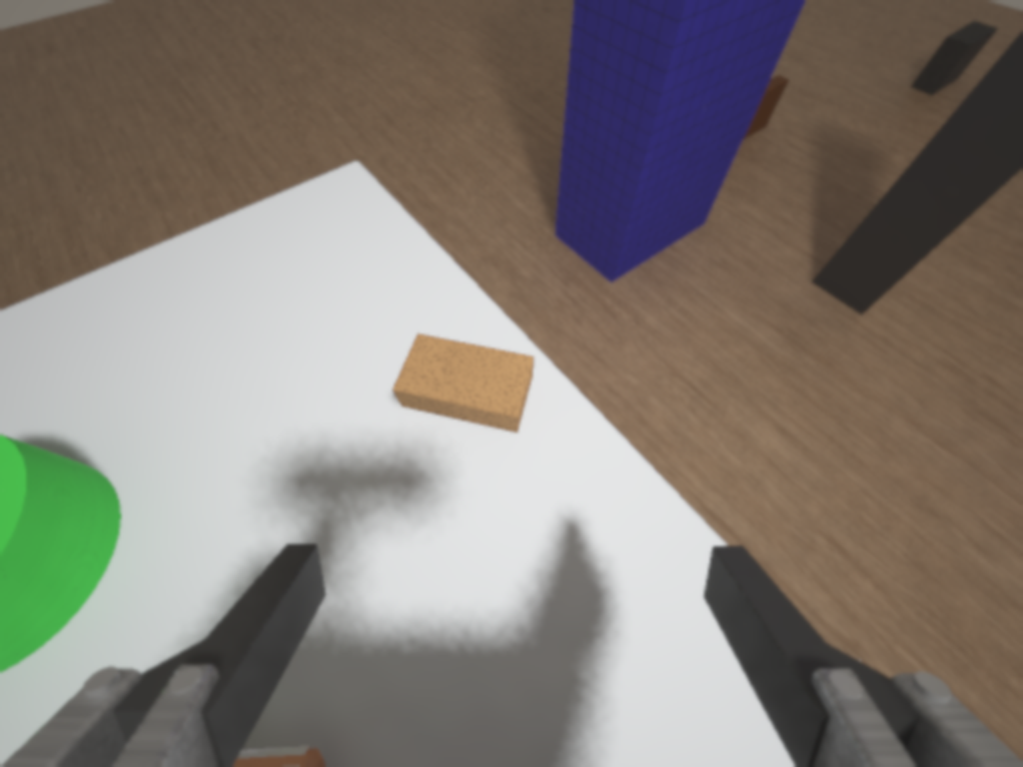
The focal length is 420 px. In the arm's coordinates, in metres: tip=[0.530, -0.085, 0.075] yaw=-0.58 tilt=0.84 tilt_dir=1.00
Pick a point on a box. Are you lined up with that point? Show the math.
Box: at (466, 382)
Spot straight below the gripper: (517, 593)
Offset right in the image ≈ -0.027 m
Offset up in the image ≈ 0.101 m
Image right, in the arm's axes = (cos(yaw), sin(yaw)) = (cos(-0.58), sin(-0.58)) = (0.836, -0.548)
Image up, in the arm's axes = (-sin(yaw), cos(yaw)) = (0.548, 0.836)
Move = offset right × image right + offset up × image up = -0.027 × (0.836, -0.548) + 0.101 × (0.548, 0.836) = (0.033, 0.099) m
Target = tip + move = (0.530, -0.085) + (0.033, 0.099) = (0.563, 0.014) m
Distance to move = √(0.033² + 0.099²) = 0.104 m
Lined up (within 0.02 m)? 0.104 ≥ 0.02, so no
